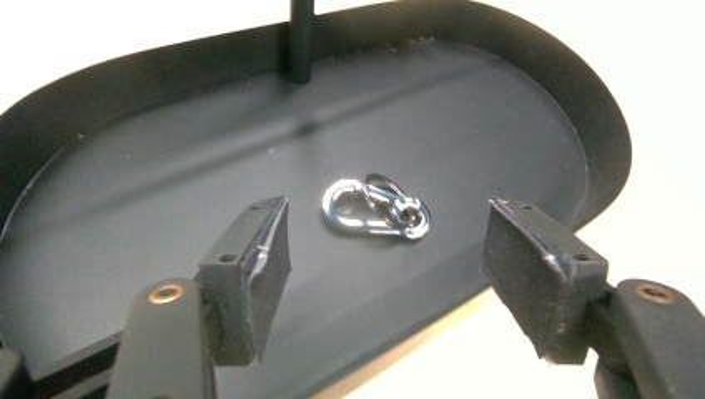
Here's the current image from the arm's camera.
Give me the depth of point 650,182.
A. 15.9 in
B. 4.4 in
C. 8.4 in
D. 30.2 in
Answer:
C
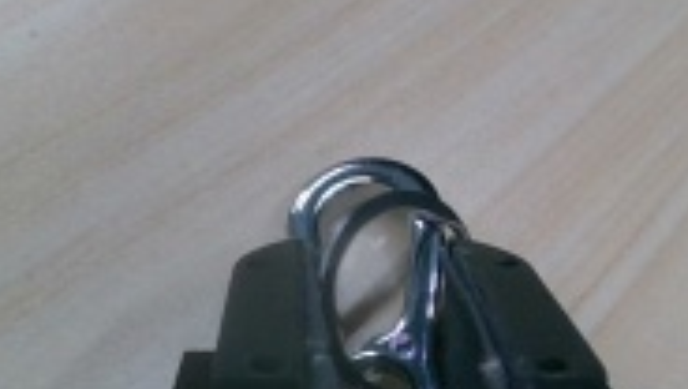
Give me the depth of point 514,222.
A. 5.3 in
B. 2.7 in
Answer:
A
